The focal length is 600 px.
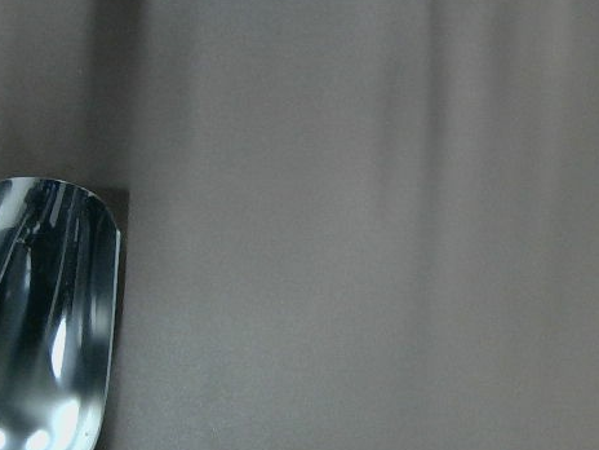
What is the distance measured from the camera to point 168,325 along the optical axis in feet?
0.96

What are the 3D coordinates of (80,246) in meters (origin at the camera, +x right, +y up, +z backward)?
(-0.101, -0.010, -0.271)

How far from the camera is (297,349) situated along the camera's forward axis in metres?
0.30

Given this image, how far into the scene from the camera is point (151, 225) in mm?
288

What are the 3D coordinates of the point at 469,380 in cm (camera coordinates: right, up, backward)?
(8.9, -8.2, -32.0)

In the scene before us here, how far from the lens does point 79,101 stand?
0.28 meters

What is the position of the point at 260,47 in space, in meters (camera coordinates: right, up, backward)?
(-0.019, 0.086, -0.286)

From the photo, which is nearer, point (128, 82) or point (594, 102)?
point (128, 82)

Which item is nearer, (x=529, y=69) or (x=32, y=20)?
(x=32, y=20)

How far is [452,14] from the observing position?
29.7 centimetres

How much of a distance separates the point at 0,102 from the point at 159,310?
4.86 inches

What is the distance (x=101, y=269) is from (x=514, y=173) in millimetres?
210

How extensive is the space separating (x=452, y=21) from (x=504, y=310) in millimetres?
150

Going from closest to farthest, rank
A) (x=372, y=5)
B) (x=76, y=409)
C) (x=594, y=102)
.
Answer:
(x=76, y=409) → (x=372, y=5) → (x=594, y=102)

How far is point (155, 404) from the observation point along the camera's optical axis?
0.977ft

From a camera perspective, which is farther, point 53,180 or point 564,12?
point 564,12

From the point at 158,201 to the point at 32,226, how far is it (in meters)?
0.06

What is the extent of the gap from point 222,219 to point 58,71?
0.10m

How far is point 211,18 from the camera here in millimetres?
281

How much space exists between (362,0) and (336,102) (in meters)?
0.05

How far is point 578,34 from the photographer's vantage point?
307 mm

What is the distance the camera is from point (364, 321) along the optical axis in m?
0.31

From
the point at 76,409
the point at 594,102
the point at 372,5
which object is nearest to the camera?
the point at 76,409
